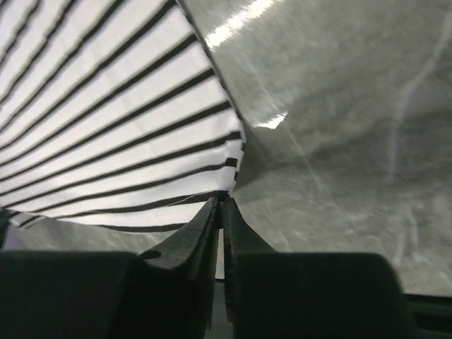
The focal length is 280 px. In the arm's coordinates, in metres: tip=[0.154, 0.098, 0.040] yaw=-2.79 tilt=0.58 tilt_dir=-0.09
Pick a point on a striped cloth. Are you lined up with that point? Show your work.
Striped cloth: pixel (121, 128)
Spot straight below the gripper: (250, 171)
Offset right in the picture ≈ -0.112 m
Offset up in the picture ≈ 0.000 m
Picture right, in the arm's axes = (cos(yaw), sin(yaw)) = (cos(-2.79), sin(-2.79)) = (-0.939, -0.344)
Picture up, in the arm's axes = (-sin(yaw), cos(yaw)) = (0.344, -0.939)
Move = offset right × picture right + offset up × picture up = -0.112 × (-0.939, -0.344) + 0.000 × (0.344, -0.939) = (0.105, 0.039) m
New position = tip + move = (0.154, 0.098) + (0.105, 0.039) = (0.259, 0.137) m
Distance to move = √(0.105² + 0.039²) = 0.112 m
Lined up (within 0.02 m)? 0.112 ≥ 0.02, so no
